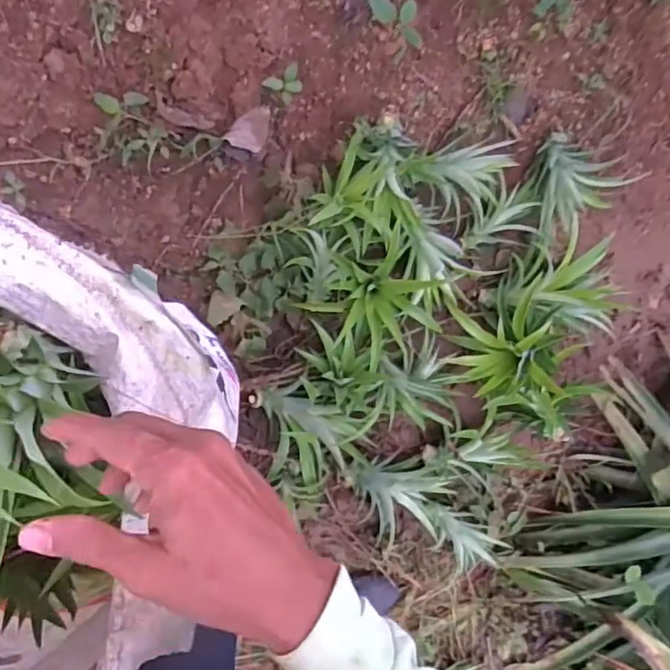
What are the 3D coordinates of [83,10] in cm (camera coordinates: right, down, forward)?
(-35.7, -46.2, 83.3)

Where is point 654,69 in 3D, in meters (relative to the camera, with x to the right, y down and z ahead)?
(0.623, -0.517, 1.141)

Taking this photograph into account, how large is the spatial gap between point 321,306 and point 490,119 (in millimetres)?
474

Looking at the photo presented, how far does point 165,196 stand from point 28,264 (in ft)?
1.879

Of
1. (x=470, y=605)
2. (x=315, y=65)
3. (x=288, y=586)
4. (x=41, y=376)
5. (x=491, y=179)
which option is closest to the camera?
(x=288, y=586)

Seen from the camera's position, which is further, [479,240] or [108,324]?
[479,240]

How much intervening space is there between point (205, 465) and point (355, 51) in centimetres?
88.0

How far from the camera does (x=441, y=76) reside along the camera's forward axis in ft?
3.504

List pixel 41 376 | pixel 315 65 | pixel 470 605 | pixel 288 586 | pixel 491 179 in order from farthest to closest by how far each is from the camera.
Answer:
pixel 470 605, pixel 491 179, pixel 315 65, pixel 41 376, pixel 288 586

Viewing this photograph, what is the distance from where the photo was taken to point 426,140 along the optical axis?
1057mm

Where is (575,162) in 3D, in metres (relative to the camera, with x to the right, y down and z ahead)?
(0.436, -0.312, 1.062)

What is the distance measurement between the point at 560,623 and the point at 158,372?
1.308 m

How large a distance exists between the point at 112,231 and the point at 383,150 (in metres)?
0.482

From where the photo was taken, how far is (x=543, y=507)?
127.5 centimetres

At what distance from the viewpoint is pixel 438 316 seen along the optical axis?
3.915ft

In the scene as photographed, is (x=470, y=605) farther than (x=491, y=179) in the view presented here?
Yes

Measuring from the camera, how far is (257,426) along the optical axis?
1.142 meters

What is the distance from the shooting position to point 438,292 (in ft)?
3.831

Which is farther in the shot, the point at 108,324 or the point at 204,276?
the point at 204,276

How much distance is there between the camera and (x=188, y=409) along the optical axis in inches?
18.92

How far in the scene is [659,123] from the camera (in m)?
1.214

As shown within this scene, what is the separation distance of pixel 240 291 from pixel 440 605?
817 millimetres

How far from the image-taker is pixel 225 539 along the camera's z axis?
28.1 cm
